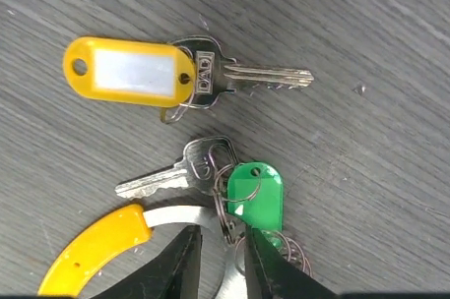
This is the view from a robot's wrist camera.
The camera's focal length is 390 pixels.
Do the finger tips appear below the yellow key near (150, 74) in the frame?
yes
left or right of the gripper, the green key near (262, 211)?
right
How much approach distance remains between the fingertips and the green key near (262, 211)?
1 cm
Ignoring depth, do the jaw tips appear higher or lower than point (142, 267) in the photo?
higher
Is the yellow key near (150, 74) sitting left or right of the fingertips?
left
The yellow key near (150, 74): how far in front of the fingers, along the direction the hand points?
4 cm
